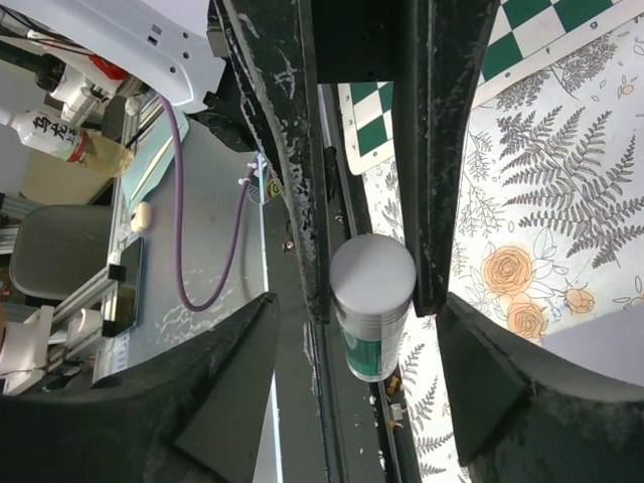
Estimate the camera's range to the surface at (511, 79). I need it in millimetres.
370
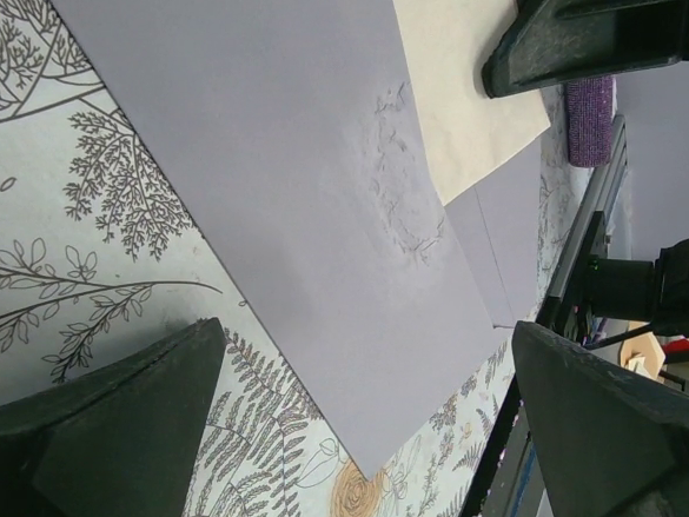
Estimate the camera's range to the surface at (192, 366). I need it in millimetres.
129
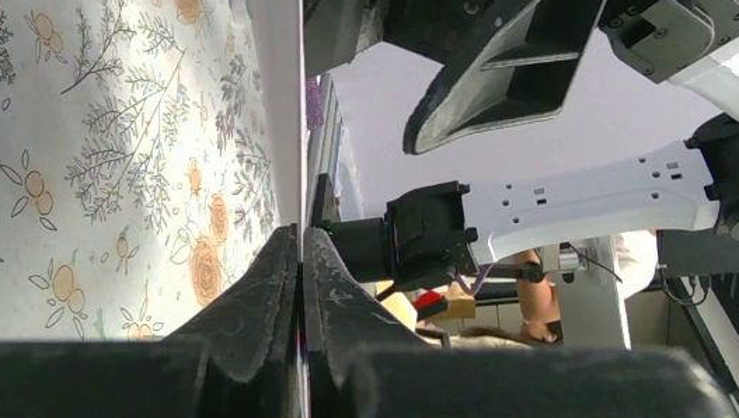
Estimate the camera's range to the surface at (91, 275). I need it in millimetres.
223
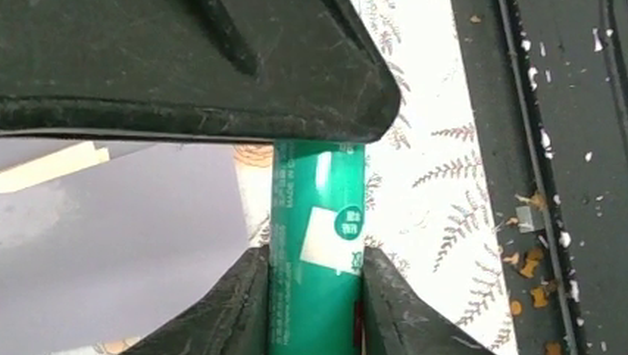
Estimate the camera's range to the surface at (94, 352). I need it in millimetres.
313
